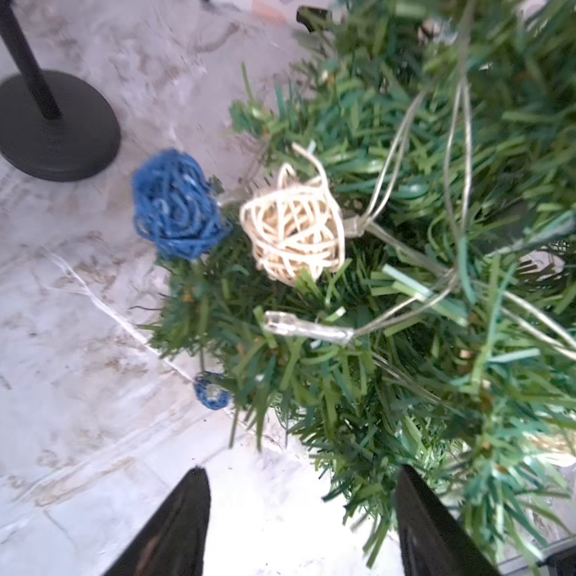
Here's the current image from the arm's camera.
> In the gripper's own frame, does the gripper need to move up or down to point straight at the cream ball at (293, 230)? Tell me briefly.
It's up in the gripper's frame.
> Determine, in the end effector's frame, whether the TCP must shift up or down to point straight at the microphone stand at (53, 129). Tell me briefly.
Move up.
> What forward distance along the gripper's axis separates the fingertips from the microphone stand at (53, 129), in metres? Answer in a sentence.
The approach-axis offset between the TCP and the microphone stand at (53, 129) is 0.296 metres.
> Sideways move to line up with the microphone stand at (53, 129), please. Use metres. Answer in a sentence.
The arm's lateral step to align the jaws with the microphone stand at (53, 129) is 0.250 metres to the left.
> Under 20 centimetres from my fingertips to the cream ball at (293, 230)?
Yes
